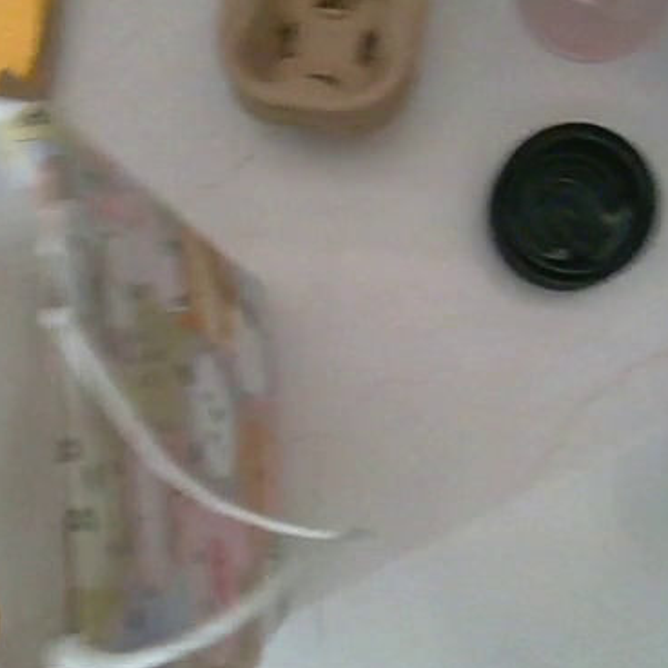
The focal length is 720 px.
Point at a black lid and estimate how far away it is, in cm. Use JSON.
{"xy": [572, 198], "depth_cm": 40.4}
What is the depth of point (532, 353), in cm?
42.2
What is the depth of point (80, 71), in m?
0.466
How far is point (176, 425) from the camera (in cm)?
24.6
